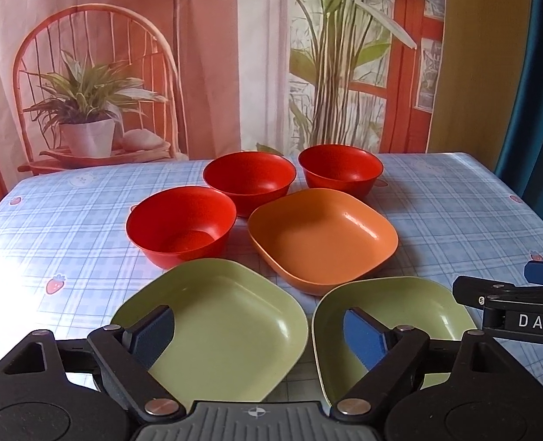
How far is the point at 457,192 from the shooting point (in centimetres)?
45.2

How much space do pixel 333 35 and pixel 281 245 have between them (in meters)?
0.38

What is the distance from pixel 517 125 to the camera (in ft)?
1.84

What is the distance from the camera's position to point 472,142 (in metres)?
0.61

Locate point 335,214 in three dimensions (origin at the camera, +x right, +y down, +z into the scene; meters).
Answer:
(0.076, -0.007, 0.382)

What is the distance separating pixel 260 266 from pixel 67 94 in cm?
52.6

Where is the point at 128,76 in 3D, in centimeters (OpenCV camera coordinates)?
(-25.8, -26.7, 51.6)

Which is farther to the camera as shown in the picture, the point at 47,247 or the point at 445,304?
the point at 47,247

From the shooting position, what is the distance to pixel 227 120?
590mm

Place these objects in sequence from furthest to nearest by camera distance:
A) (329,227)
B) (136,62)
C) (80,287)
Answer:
(136,62) > (329,227) > (80,287)

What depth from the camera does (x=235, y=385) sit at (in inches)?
8.51

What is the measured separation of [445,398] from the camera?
5.6 centimetres

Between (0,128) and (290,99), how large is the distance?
26.08 inches

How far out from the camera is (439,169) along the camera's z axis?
513 mm

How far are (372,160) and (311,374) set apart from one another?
0.984 ft

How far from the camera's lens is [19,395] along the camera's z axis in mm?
49

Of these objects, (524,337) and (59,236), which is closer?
(524,337)
